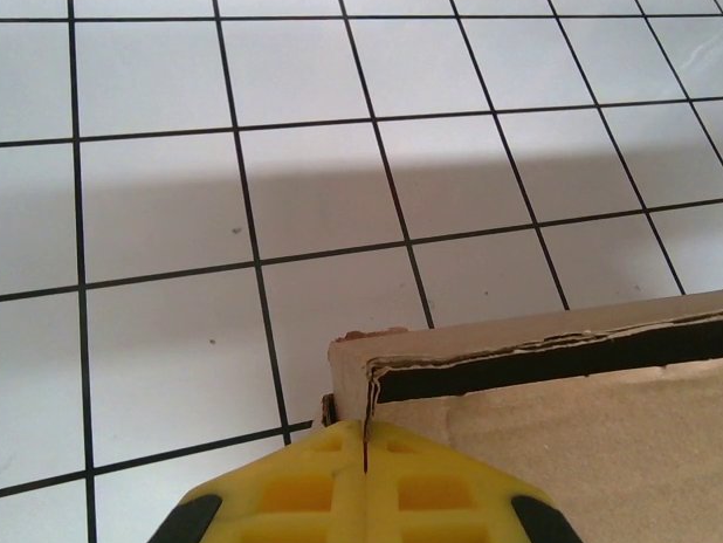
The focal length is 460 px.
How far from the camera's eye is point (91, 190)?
0.920ft

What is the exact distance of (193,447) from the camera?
242 millimetres

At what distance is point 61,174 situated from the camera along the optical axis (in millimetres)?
280

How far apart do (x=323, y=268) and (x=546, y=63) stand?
276 millimetres

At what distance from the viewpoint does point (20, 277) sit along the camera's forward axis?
0.254m

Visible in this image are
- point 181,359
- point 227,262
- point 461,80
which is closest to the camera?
point 181,359

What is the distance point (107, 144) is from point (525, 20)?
0.361 m

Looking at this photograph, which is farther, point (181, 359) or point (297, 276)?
point (297, 276)

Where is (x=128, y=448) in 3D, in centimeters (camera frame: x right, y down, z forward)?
(-12.1, 9.2, 23.5)

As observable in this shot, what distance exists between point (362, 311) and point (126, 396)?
140 millimetres

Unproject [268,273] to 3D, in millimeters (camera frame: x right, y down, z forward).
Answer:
(-57, 1, 284)

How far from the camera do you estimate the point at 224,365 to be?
0.260m

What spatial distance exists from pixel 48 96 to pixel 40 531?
0.257 meters

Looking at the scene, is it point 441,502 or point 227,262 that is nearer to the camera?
point 441,502

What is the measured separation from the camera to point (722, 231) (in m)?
0.370

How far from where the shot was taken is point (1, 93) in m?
0.292

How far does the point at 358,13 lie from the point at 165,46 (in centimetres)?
15.4

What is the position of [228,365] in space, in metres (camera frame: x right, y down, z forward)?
(-0.075, 0.053, 0.260)

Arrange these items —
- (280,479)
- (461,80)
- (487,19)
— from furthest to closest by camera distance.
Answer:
(487,19)
(461,80)
(280,479)

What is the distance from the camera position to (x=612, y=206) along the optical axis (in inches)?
14.05

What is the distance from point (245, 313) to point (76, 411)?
0.100m

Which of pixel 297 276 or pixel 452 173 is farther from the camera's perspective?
pixel 452 173

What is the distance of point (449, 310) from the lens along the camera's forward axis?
0.299 metres
